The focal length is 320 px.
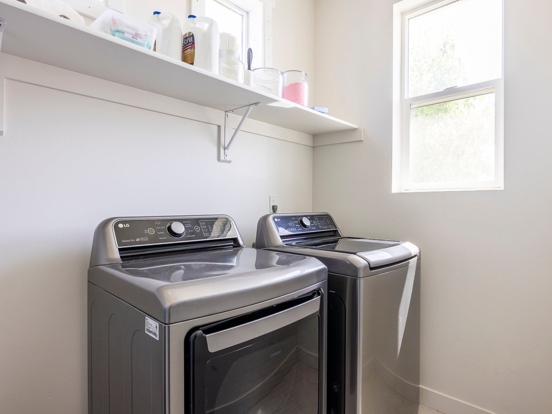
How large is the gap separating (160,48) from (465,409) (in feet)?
7.27

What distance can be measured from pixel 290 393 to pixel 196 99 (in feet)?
4.15

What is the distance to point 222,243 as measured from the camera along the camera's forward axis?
142cm

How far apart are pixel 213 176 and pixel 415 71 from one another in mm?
1413

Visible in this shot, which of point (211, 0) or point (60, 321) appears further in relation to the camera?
point (211, 0)

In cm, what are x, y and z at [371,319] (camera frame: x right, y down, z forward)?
(37, 44, 123)

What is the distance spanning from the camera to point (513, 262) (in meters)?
1.52

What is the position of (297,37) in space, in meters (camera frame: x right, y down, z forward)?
(0.15, -1.18, 2.23)

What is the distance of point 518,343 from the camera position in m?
1.50

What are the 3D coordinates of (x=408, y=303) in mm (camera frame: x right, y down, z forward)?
(619, 454, 1489)

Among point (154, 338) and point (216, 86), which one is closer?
point (154, 338)

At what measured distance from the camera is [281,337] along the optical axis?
0.98 metres

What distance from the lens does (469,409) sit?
1.62 metres

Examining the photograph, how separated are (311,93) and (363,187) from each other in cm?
85

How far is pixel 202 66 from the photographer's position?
125cm

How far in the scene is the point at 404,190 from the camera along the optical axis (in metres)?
1.97

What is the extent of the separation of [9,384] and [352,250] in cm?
130

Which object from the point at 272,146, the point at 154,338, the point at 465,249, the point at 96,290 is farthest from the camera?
the point at 272,146

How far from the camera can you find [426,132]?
1.92 meters

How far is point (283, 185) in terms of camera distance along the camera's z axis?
81.4 inches

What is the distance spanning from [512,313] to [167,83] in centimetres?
188

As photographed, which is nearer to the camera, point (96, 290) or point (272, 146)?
point (96, 290)

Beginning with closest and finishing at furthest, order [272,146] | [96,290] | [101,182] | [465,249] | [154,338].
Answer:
[154,338] < [96,290] < [101,182] < [465,249] < [272,146]
